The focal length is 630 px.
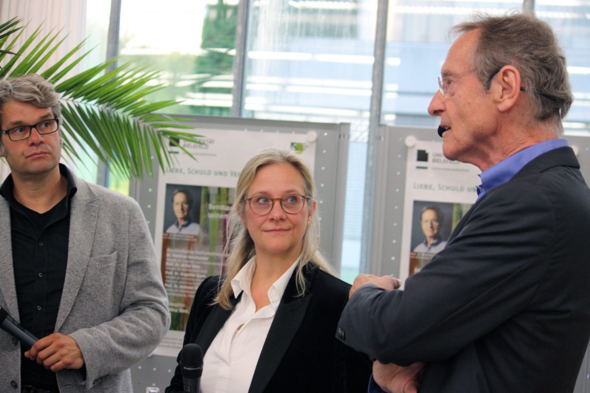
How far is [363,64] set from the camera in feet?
20.6

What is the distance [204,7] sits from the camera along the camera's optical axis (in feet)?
21.2

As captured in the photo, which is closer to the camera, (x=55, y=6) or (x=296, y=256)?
(x=296, y=256)

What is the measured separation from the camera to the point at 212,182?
4.24 meters

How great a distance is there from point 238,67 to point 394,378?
5198 mm

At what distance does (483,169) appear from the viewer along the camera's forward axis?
1.61 meters

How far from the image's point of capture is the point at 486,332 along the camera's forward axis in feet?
4.43

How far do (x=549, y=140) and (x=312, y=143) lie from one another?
8.91 ft

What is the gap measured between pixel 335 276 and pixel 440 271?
43.0 inches

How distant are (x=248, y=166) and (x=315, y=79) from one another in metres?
4.07

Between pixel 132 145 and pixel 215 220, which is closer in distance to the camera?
pixel 132 145

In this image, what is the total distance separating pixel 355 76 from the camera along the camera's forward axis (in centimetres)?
629

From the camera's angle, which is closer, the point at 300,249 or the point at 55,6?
the point at 300,249

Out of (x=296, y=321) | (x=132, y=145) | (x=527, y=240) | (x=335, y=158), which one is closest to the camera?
(x=527, y=240)

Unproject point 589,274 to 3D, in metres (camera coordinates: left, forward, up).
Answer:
(-0.64, 1.38, -0.17)

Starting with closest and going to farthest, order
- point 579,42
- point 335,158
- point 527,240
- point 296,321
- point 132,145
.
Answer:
point 527,240
point 296,321
point 132,145
point 335,158
point 579,42

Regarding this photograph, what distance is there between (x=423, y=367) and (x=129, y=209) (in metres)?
1.61

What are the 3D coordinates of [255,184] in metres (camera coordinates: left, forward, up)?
(0.15, 2.41, 0.05)

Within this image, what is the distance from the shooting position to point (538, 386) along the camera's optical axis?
53.7 inches

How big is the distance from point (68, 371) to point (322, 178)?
2174 millimetres

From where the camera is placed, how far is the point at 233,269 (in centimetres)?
254

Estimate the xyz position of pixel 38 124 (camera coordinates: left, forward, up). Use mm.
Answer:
(1038, 2568, 293)

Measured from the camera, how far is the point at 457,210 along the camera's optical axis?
4.12 metres
